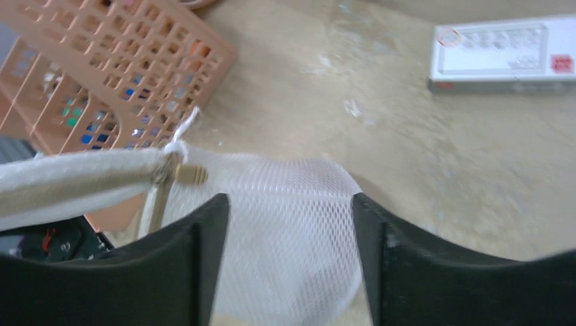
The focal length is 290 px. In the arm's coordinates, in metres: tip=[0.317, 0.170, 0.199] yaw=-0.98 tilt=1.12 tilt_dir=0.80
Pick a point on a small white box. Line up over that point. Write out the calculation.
Small white box: pixel (502, 56)
Going straight down, the gripper lands at: (360, 209)
Gap right in the picture ≈ 0.137 m
Gap up in the picture ≈ 0.129 m
Picture right, in the arm's axes = (cos(yaw), sin(yaw)) = (cos(-0.98), sin(-0.98)) = (0.557, -0.830)
Picture up, in the arm's axes = (-sin(yaw), cos(yaw)) = (0.830, 0.557)
Move = gap right × picture right + gap up × picture up = 0.137 × (0.557, -0.830) + 0.129 × (0.830, 0.557) = (0.183, -0.042) m
Target = tip + move = (0.317, 0.170) + (0.183, -0.042) = (0.500, 0.128) m
Distance to move = √(0.183² + (-0.042)²) = 0.188 m
Lined up before the move (within 0.02 m)? 0.188 ≥ 0.02, so no
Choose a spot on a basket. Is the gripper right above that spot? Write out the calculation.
Basket: pixel (119, 62)
Going straight down, the gripper lands at: (360, 209)
Gap right in the picture ≈ -0.215 m
Gap up in the picture ≈ 0.149 m
Picture right, in the arm's axes = (cos(yaw), sin(yaw)) = (cos(-0.98), sin(-0.98)) = (0.557, -0.830)
Picture up, in the arm's axes = (-sin(yaw), cos(yaw)) = (0.830, 0.557)
Move = gap right × picture right + gap up × picture up = -0.215 × (0.557, -0.830) + 0.149 × (0.830, 0.557) = (0.004, 0.261) m
Target = tip + move = (0.317, 0.170) + (0.004, 0.261) = (0.321, 0.431) m
Distance to move = √(0.004² + 0.261²) = 0.261 m
Lined up (within 0.02 m)? 0.261 ≥ 0.02, so no
